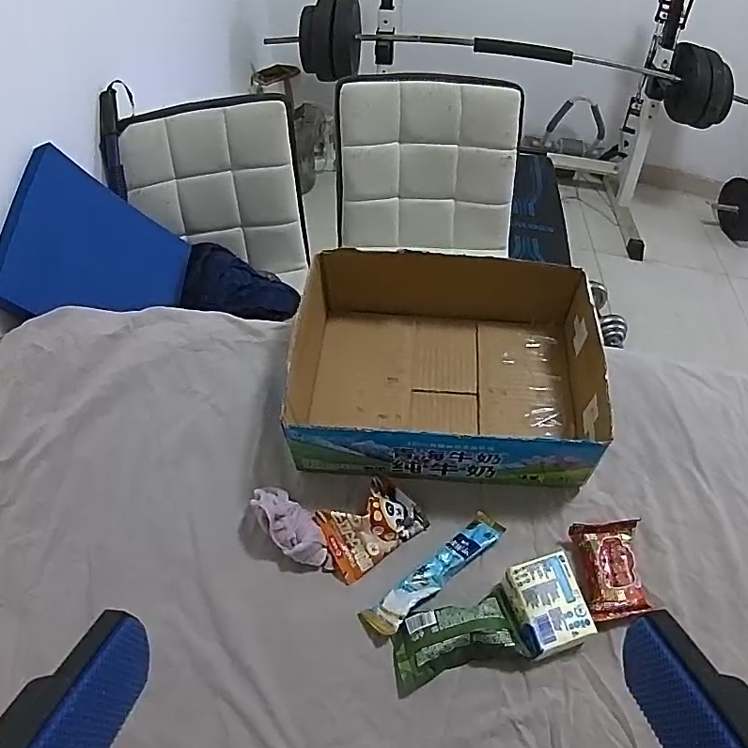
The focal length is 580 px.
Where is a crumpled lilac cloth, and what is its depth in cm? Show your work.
Position in the image: (280, 522)
Opposite edges: (263, 487), (322, 567)
Size in the image = sqrt((322 - 263)^2 + (567 - 487)^2) = 99 px
Physical size: about 10.5 cm
Depth = focal length * physical size / size in the image = 580 * 10.5 / 99 = 61.5 cm
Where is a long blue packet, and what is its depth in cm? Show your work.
Position in the image: (438, 572)
Opposite edges: (371, 628), (496, 521)
Size in the image = sqrt((496 - 371)^2 + (628 - 521)^2) = 165 px
Physical size: about 17.6 cm
Depth = focal length * physical size / size in the image = 580 * 17.6 / 165 = 61.9 cm
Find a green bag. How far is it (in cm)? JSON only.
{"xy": [452, 643], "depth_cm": 52.1}
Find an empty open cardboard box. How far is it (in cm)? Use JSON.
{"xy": [444, 370], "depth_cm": 72.9}
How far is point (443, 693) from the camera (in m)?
0.525
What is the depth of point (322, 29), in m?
1.496
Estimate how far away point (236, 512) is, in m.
0.627
